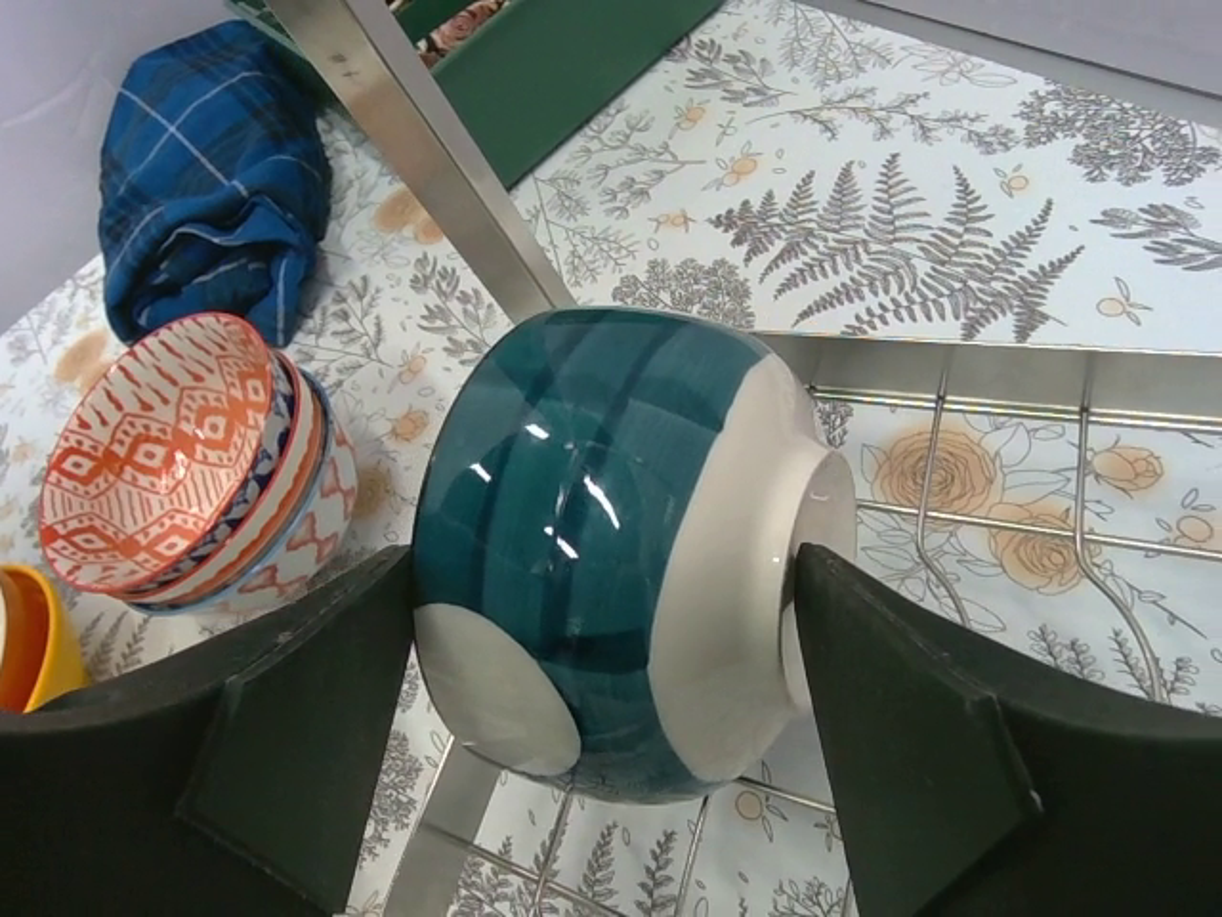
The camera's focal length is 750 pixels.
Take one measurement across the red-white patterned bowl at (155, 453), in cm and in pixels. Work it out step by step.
Real span ≈ 11.6 cm
Opposite edges: (61, 578), (249, 327)
Apparent span = √((249 − 61)² + (578 − 327)²) = 314 px
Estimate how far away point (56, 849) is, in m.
0.056
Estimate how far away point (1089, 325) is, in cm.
26.7
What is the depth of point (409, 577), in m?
0.139
